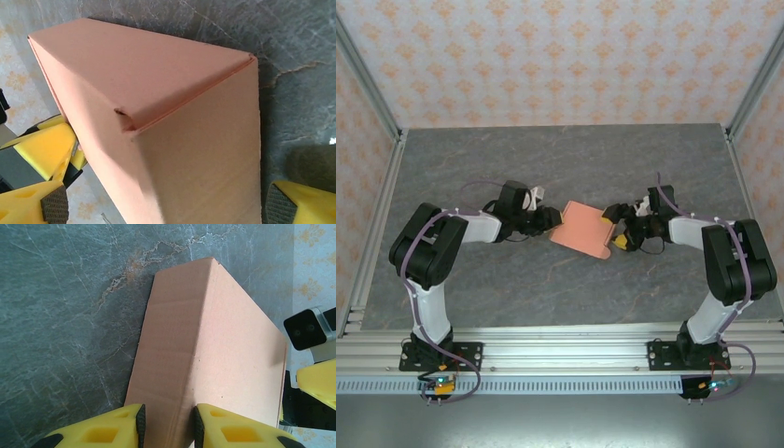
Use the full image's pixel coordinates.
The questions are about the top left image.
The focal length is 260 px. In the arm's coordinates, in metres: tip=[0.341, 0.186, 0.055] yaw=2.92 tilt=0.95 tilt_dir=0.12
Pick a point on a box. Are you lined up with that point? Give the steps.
Box: at (150, 71)
Spot straight below the gripper: (166, 192)
Gap right in the picture: about -0.016 m
Gap up in the picture: about 0.043 m
Picture right, in the arm's axes = (cos(yaw), sin(yaw)) = (cos(2.92), sin(2.92)) = (-0.976, 0.220)
Picture up, in the arm's axes = (-sin(yaw), cos(yaw)) = (-0.220, -0.976)
Move = gap right * picture right + gap up * picture up = -0.016 * (-0.976, 0.220) + 0.043 * (-0.220, -0.976) = (0.006, -0.045) m
New position = tip + move = (0.341, 0.186) + (0.006, -0.045) = (0.347, 0.141) m
Distance to move = sqrt(0.006^2 + (-0.045)^2) = 0.045 m
Lined up (within 0.02 m)? 0.045 >= 0.02, so no
